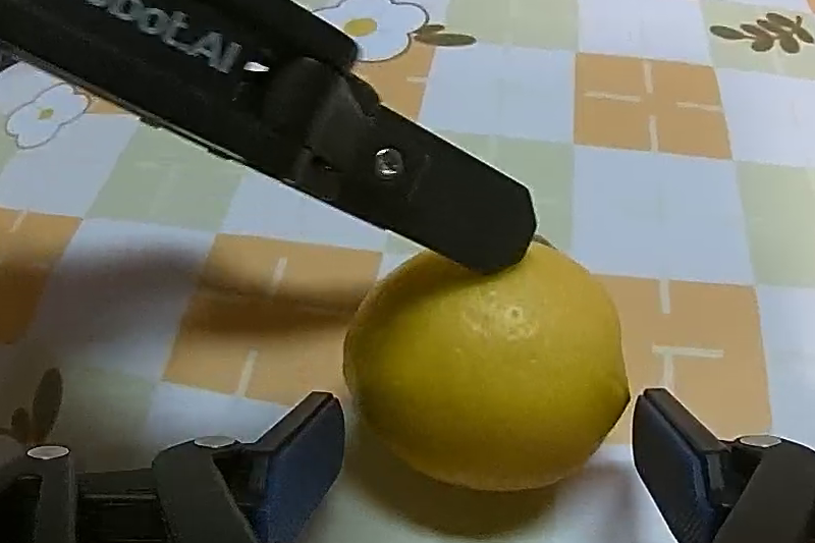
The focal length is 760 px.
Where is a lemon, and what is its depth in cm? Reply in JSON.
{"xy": [492, 381], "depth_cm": 12.3}
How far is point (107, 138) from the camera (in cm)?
26.9
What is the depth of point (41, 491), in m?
0.072
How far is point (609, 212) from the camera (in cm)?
23.5
